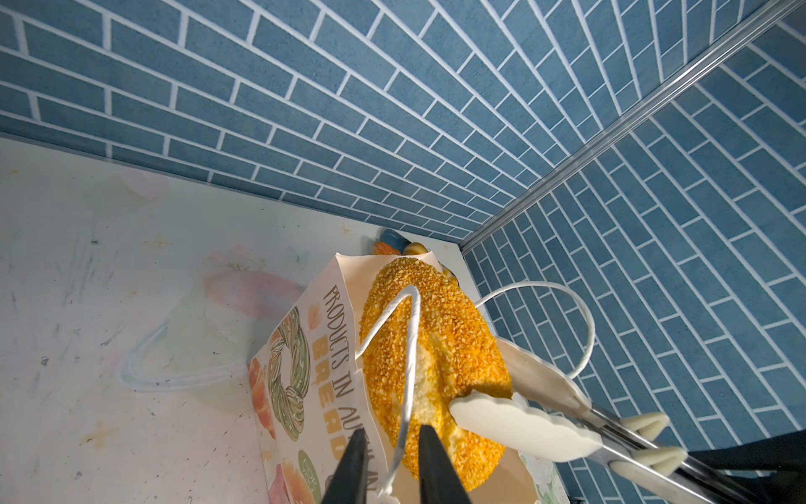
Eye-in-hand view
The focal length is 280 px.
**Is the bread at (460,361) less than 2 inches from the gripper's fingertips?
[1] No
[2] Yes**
1

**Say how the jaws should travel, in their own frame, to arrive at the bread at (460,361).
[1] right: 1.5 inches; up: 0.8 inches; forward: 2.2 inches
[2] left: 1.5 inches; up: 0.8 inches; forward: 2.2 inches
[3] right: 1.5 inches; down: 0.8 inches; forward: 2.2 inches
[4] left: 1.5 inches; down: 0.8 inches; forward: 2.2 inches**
3

